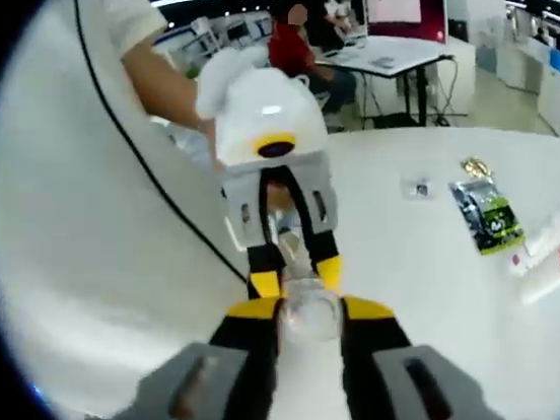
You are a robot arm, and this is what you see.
In this image, which is closer: the surface at (224, 143) or the surface at (442, 232)?
(1) the surface at (442, 232) (2) the surface at (224, 143)
2
What's the depth to the surface at (444, 167)?
(1) 33.6 cm (2) 63.1 cm
1
How far does the surface at (484, 271) lie from the point of view of this shot?
(1) 19.7 cm (2) 30.9 cm (3) 12.6 cm (4) 48.4 cm
1
At what distance from the camera does the surface at (432, 279) appear?
(1) 12.1 cm (2) 23.7 cm (3) 90.5 cm (4) 46.3 cm
2
Depth estimate for the surface at (424, 157), please.
(1) 37.4 cm (2) 53.1 cm
1
